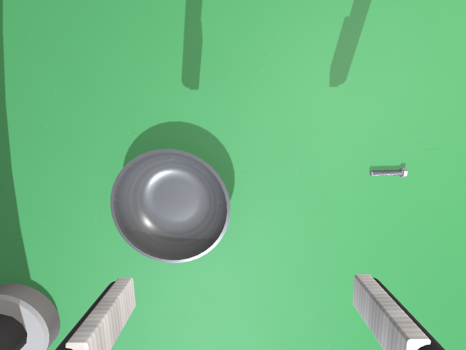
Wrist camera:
Hey, is the hand aimed at pixel [301, 195] to within about 2.5 centimeters? Return a boolean. false
how much to nudge the hand left or right for the bowl at [170, 205] left 6.7 centimeters
Is the pointing axis of your fingers within 5 centimeters of pixel [144, 150]? Return a boolean. false
How much more forward travel do the fingers need to be level with the bolt at [389, 172]? 12.4 centimeters
Need to know: does aligning with the bolt at [389, 172] require a leftward move of the jaws? Return a boolean. false
What about pixel [448, 121], within 10 centimeters of the jaw tips? Return a boolean. false
My hand camera: how far up or down to the bolt at [389, 172] from my aim? up 3.6 centimeters
